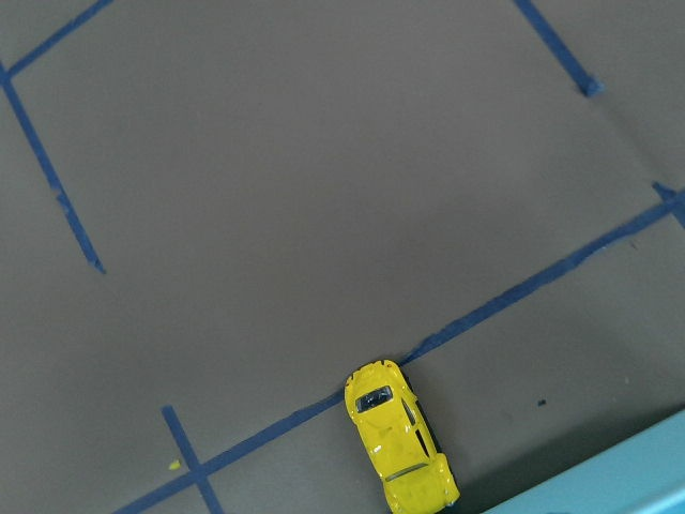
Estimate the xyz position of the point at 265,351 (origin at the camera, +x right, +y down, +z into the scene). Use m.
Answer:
(-0.060, 0.074, 0.379)

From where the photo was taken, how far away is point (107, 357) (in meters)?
0.405

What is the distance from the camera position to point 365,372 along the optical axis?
34.7 cm

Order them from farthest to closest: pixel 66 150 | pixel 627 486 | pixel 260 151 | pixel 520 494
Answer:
pixel 66 150, pixel 260 151, pixel 520 494, pixel 627 486

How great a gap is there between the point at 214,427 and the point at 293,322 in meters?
0.102

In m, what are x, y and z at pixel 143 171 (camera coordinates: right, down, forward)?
(-0.167, -0.070, 0.414)

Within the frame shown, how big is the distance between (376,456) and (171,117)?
0.311 meters

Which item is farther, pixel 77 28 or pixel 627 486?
pixel 77 28

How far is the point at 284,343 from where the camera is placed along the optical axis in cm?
37.7

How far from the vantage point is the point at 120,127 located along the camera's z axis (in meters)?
0.423

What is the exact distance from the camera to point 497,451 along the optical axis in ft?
1.117

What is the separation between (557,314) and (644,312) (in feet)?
0.182

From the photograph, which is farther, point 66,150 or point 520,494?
point 66,150

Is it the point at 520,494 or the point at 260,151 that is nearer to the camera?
the point at 520,494

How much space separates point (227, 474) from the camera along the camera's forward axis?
376 millimetres

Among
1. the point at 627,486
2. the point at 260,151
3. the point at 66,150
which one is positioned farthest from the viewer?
the point at 66,150

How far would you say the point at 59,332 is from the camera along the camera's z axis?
16.37 inches

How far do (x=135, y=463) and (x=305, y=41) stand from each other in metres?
0.363

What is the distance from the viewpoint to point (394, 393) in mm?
327

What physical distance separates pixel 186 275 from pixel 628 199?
33.1cm

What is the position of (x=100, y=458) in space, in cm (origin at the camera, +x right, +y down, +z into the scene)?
(-19.6, 16.4, 39.8)

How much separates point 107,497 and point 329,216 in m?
0.285

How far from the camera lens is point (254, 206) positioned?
392mm
